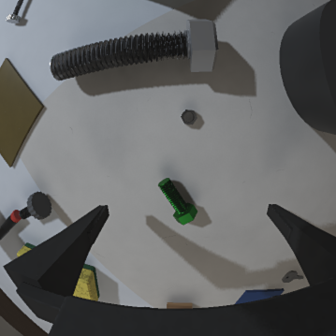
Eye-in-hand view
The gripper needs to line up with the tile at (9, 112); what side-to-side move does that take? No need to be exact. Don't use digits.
Left by sixteen centimetres
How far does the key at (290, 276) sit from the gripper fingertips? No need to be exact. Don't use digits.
Eighteen centimetres
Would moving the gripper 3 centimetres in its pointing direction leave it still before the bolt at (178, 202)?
No
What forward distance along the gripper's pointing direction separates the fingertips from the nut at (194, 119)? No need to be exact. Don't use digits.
Two centimetres
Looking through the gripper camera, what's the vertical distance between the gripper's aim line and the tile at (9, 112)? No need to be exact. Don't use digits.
Up by seven centimetres
